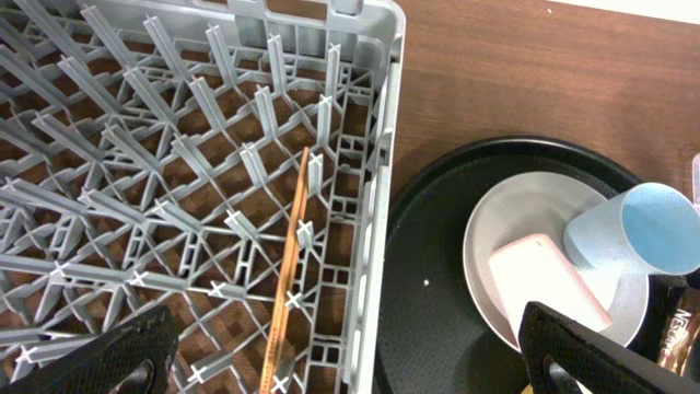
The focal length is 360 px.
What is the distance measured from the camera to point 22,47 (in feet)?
1.175

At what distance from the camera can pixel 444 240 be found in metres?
0.359

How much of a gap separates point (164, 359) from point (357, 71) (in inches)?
14.20

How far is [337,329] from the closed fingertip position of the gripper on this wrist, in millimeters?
242

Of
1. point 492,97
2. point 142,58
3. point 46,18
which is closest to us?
point 46,18

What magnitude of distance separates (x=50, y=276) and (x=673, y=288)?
598mm

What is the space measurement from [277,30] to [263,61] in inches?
1.52

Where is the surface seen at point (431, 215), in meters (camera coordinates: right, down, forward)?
(0.083, 0.018, 0.365)

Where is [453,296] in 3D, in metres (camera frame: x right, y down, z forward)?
(0.100, 0.095, 0.344)

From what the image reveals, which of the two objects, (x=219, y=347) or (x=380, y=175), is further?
(x=219, y=347)

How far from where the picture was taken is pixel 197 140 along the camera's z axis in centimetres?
35.5

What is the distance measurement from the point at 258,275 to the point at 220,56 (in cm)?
21.0

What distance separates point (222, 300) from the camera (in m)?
0.320

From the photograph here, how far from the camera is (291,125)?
37.1 cm

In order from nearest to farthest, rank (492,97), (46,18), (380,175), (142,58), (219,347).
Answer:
(380,175) → (219,347) → (46,18) → (142,58) → (492,97)

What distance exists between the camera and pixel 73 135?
0.300 meters

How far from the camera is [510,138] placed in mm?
379

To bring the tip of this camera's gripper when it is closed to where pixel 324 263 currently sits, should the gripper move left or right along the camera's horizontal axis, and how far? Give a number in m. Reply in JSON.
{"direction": "left", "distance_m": 0.024}

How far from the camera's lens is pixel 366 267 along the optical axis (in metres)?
0.279

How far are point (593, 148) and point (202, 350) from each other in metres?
0.472

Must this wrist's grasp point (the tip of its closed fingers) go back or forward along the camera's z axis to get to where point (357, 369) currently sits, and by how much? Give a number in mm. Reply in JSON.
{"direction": "forward", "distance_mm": 139}

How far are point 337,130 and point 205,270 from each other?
187 mm

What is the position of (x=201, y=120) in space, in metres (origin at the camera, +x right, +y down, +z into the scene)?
(-0.154, -0.080, 0.367)

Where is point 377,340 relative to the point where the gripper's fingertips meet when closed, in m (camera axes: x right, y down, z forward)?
(0.026, 0.097, 0.228)

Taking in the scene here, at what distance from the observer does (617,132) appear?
0.426m

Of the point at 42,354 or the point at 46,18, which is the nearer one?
the point at 42,354

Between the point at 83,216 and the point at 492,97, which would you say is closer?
the point at 83,216
